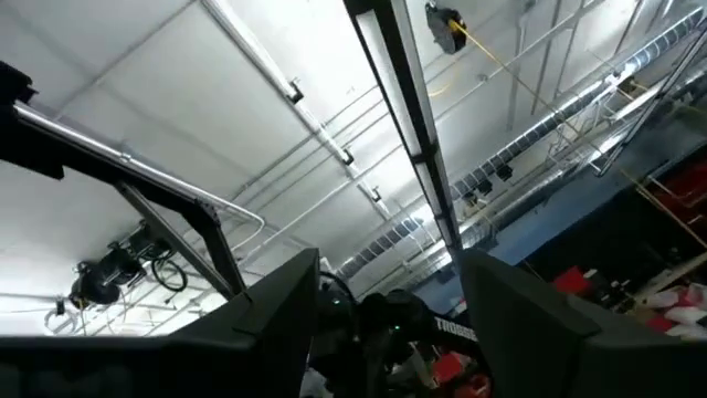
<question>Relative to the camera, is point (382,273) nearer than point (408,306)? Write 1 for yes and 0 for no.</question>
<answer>0</answer>
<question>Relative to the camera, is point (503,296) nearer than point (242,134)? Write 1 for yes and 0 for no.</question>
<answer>1</answer>
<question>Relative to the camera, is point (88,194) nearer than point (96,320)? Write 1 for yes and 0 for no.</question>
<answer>1</answer>
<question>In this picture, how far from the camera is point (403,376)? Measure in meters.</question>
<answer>0.37 m.</answer>
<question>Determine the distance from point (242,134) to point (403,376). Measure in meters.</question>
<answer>2.30 m.</answer>
